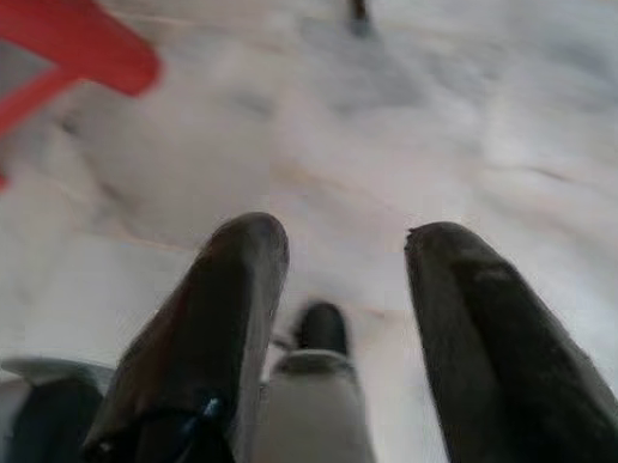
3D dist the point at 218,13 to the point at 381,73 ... 28.6 cm
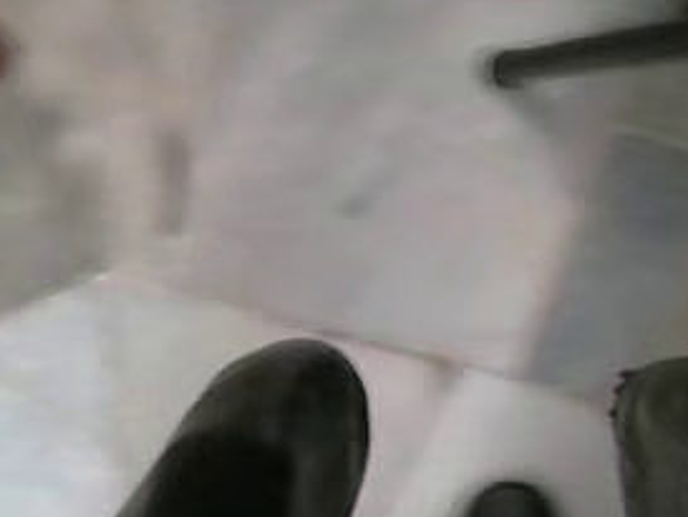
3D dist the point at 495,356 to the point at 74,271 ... 28.6 cm
